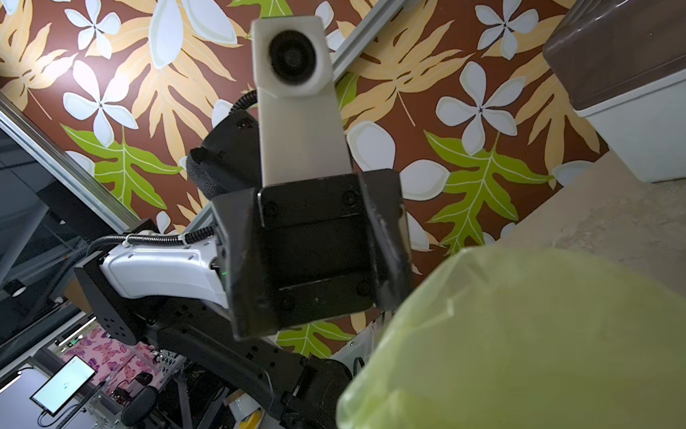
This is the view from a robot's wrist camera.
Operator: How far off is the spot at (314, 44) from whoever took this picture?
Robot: 157 mm.
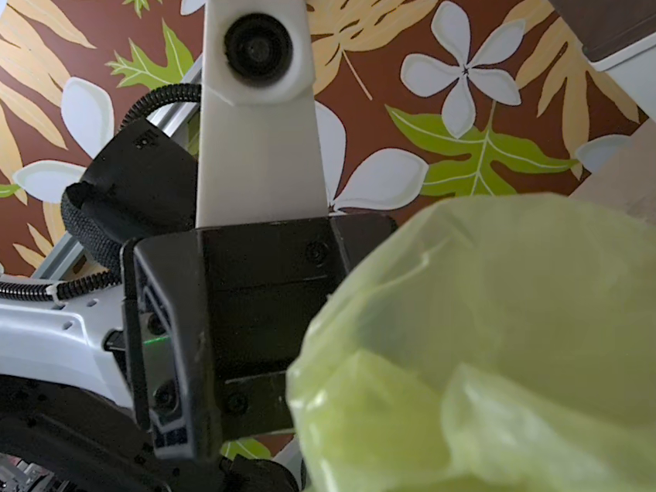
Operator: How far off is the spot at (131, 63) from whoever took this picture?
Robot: 624 mm.
